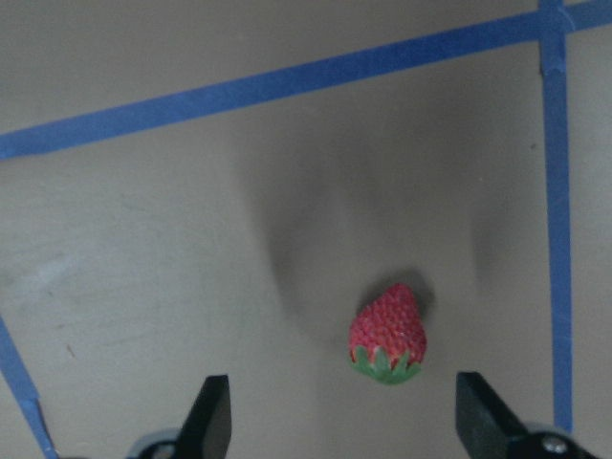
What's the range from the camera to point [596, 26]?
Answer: 0.170 m
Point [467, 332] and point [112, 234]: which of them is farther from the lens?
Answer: point [467, 332]
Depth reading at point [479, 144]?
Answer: 0.179 m
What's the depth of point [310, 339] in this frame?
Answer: 0.198 m
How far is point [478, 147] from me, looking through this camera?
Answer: 0.179 m
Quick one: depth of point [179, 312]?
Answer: 0.186 m
